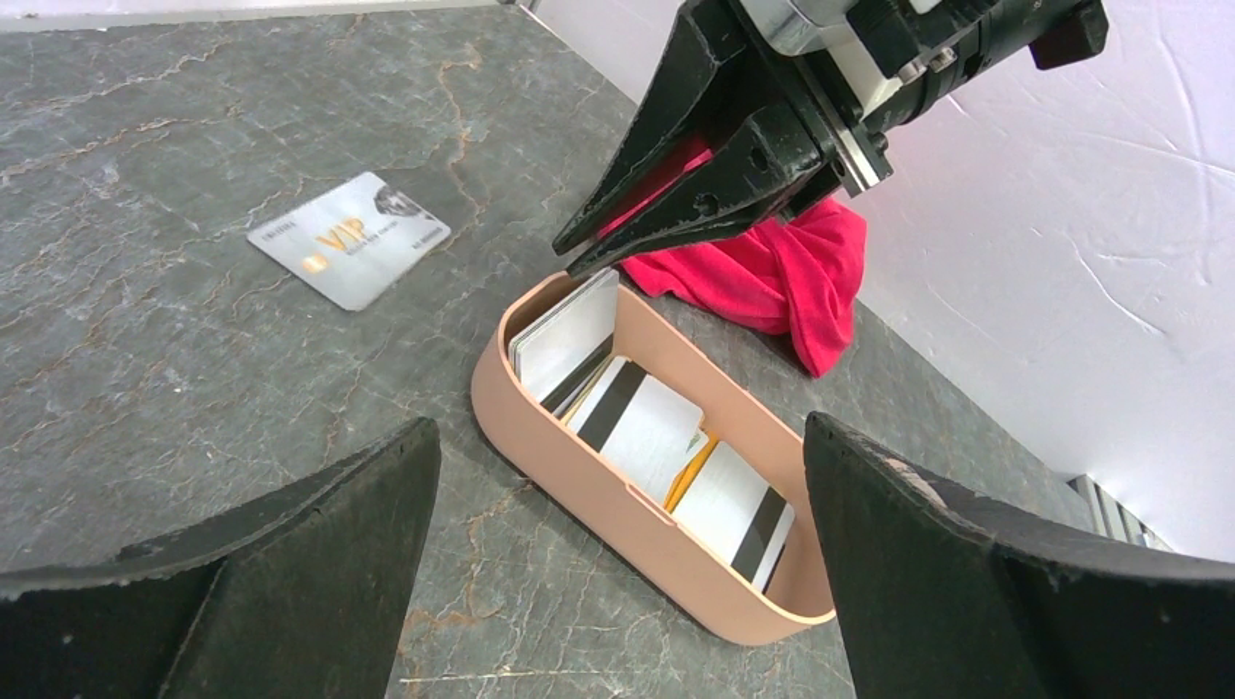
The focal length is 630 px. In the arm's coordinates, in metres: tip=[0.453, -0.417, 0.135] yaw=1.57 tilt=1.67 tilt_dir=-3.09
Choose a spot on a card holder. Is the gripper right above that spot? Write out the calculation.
Card holder: pixel (747, 618)
Where the gripper would land: (461, 616)
Error right in the picture ≈ 0.108 m
Error up in the picture ≈ 0.011 m
Picture right, in the arm's axes = (cos(yaw), sin(yaw)) = (cos(1.57), sin(1.57)) = (0.001, 1.000)
Picture up, in the arm's axes = (-sin(yaw), cos(yaw)) = (-1.000, 0.001)
Move = error right × picture right + error up × picture up = 0.108 × (0.001, 1.000) + 0.011 × (-1.000, 0.001) = (-0.011, 0.108) m
Goal = tip + move = (0.453, -0.417) + (-0.011, 0.108) = (0.442, -0.309) m
Length of the move = √((-0.011)² + 0.108²) = 0.109 m
Lined up (within 0.02 m)? 0.109 ≥ 0.02, so no
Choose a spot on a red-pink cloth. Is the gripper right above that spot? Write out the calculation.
Red-pink cloth: pixel (774, 277)
Where the gripper would land: (461, 616)
Error right in the picture ≈ 0.147 m
Error up in the picture ≈ 0.227 m
Picture right, in the arm's axes = (cos(yaw), sin(yaw)) = (cos(1.57), sin(1.57)) = (0.001, 1.000)
Picture up, in the arm's axes = (-sin(yaw), cos(yaw)) = (-1.000, 0.001)
Move = error right × picture right + error up × picture up = 0.147 × (0.001, 1.000) + 0.227 × (-1.000, 0.001) = (-0.227, 0.147) m
Goal = tip + move = (0.453, -0.417) + (-0.227, 0.147) = (0.226, -0.270) m
Length of the move = √((-0.227)² + 0.147²) = 0.270 m
Lined up (within 0.02 m)? 0.270 ≥ 0.02, so no
